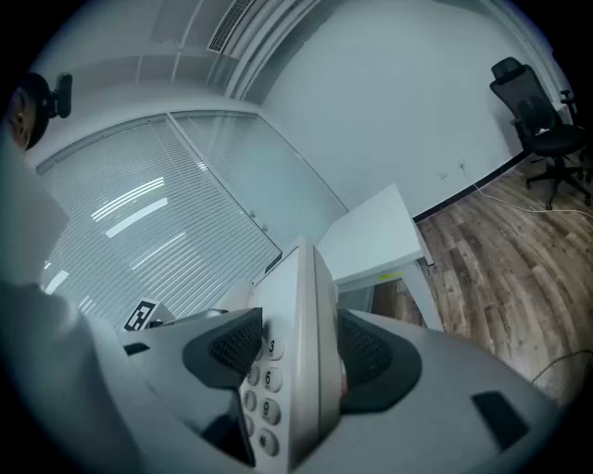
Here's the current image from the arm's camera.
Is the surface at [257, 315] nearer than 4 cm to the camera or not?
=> no
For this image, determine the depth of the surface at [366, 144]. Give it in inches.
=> approximately 44.8 in
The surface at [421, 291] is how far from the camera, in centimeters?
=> approximately 33.3 cm
